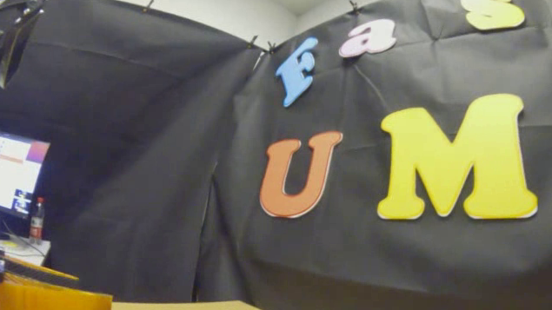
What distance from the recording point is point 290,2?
2.50m

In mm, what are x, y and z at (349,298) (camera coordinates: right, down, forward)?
(163, 369, 540)

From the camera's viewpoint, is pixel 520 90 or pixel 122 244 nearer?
pixel 520 90

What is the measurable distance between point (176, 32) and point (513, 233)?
1.73 m

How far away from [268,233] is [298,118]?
51.8cm

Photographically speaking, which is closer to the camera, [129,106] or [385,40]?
[385,40]

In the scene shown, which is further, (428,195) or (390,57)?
(390,57)

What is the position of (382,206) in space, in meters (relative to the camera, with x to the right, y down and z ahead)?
(0.253, 0.134, 0.615)

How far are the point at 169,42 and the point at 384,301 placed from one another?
5.234 feet

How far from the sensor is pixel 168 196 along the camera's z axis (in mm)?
1066

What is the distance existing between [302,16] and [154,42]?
181.7 cm

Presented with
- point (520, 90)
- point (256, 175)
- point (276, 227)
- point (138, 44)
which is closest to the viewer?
point (520, 90)

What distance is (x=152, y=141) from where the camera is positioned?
114.6 centimetres

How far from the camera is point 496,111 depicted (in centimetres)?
47.6

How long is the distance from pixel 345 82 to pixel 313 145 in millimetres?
306

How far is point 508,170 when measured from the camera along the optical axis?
1.330 feet

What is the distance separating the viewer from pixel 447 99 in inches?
23.79

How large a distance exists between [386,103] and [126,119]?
3.466 feet

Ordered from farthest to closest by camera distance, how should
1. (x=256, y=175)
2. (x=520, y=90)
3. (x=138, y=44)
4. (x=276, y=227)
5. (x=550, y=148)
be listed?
(x=138, y=44)
(x=256, y=175)
(x=276, y=227)
(x=520, y=90)
(x=550, y=148)

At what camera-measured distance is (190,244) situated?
103.4 cm

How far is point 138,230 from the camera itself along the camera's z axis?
94.3cm

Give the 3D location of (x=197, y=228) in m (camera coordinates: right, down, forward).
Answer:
(-0.331, 0.331, 1.083)

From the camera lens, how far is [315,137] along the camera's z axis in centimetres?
93.3
